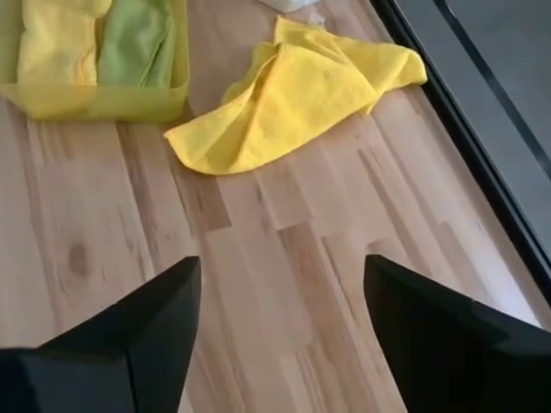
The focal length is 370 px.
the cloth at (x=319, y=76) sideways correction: 7.1 centimeters to the right
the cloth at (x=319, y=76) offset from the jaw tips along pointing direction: 36.3 centimeters
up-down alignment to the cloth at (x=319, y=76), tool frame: 4.7 centimeters up
